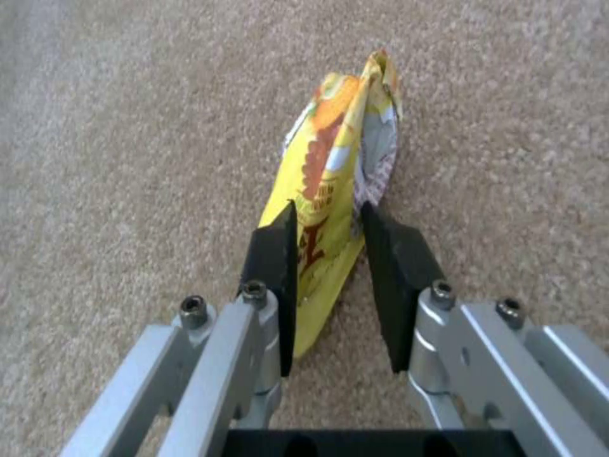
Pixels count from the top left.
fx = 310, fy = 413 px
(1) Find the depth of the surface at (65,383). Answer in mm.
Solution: about 188 millimetres
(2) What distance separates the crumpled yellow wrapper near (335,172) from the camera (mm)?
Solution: about 115 millimetres
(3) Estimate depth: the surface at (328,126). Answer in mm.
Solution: about 121 millimetres
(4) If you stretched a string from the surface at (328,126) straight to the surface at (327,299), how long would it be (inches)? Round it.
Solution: about 2 inches
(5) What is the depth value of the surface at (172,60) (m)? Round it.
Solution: about 0.25 metres
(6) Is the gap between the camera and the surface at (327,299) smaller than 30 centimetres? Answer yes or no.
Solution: yes
